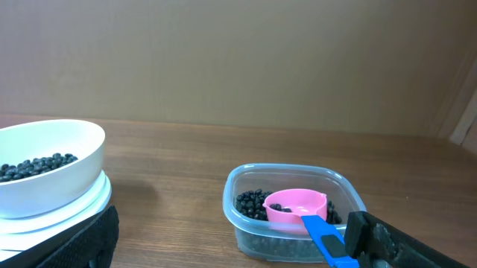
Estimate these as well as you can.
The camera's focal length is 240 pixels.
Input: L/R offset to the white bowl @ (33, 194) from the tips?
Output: Left by 0.215 m.
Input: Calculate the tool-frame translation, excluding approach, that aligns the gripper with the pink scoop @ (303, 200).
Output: Right by 0.089 m; down by 0.144 m.
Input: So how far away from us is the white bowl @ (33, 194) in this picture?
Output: 0.254 m.
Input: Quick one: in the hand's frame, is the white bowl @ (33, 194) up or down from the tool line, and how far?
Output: Down by 0.093 m.
